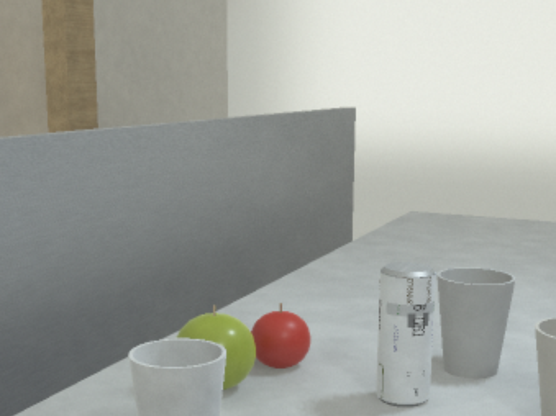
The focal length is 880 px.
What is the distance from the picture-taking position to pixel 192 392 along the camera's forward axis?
2.094 feet

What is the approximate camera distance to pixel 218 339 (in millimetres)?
845

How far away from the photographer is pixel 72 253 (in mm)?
1126

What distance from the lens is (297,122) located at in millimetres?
1778
